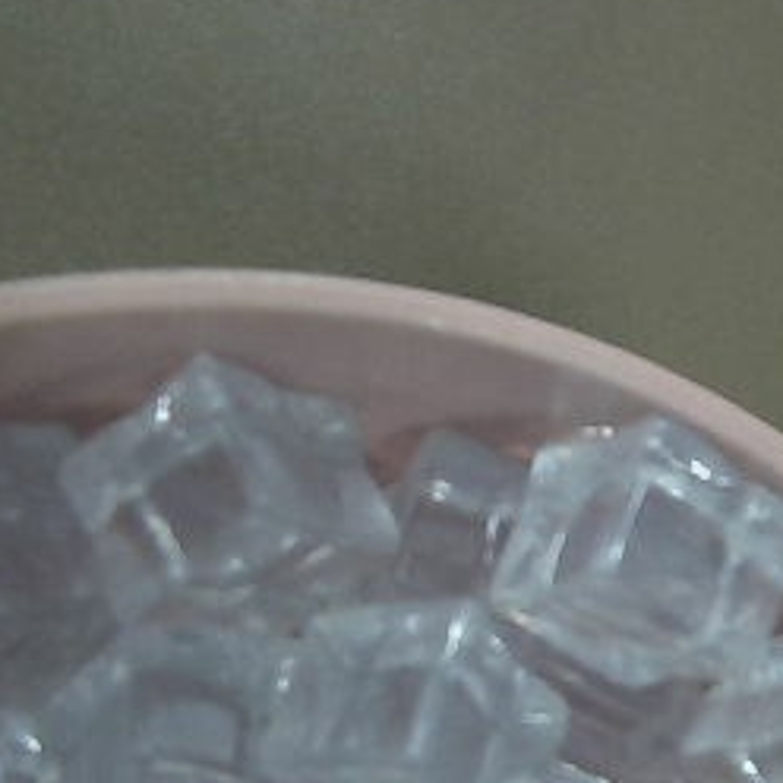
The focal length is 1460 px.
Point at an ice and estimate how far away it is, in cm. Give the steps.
Location: (651, 563)
Endpoints: (528, 493), (774, 616)
Size in pixels = √((774 − 528)² + (616 − 493)²) = 275 px
Real size ≈ 2.9 cm
Distance from the camera = focal length × real size / size in pixels = 1460 × 2.9 / 275 = 15.4 cm
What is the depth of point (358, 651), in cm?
15.6
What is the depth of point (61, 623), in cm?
14.5
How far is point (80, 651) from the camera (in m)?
0.15
